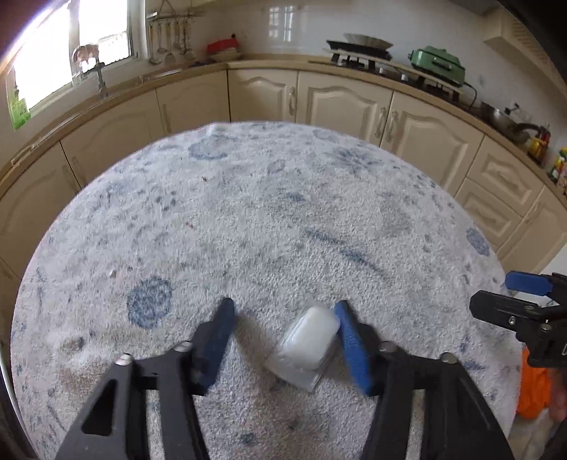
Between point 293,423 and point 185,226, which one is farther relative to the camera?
point 185,226

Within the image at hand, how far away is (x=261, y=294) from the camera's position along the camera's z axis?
147 mm

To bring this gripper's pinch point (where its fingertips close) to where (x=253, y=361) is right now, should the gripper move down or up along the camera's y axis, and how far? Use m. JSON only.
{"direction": "down", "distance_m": 0.033}

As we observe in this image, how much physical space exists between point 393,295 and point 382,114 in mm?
842

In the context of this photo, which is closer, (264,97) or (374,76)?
(374,76)

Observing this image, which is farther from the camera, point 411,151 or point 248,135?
point 411,151

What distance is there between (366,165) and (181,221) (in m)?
0.229

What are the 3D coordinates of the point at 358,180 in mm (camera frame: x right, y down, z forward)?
(85, -76, 234)

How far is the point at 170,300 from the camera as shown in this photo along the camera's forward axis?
140mm

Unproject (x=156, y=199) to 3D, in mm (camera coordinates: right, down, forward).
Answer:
(-140, -52, 209)

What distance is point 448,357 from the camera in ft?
0.208

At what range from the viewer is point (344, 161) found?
259 millimetres

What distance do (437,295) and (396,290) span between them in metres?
0.040

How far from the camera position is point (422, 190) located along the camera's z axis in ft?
0.758

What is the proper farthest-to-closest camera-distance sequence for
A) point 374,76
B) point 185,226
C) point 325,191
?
point 374,76 → point 325,191 → point 185,226

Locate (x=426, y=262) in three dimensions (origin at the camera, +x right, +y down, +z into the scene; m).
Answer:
(0.124, 0.014, 0.164)

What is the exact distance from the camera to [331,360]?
11.9 centimetres

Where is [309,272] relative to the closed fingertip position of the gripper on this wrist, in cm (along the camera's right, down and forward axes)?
(1.9, -1.7, 2.8)

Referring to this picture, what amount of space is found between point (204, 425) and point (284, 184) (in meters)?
0.220

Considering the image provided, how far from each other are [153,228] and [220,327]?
0.466 feet

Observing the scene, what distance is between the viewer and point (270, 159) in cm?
25.6

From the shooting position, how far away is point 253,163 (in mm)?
250

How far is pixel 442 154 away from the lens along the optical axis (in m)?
0.662

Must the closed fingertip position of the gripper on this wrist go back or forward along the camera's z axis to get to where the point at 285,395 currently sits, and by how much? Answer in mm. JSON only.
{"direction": "back", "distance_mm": 25}

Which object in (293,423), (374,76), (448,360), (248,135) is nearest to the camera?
(448,360)

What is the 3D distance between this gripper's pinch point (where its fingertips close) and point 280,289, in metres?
0.019

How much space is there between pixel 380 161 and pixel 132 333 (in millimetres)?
334
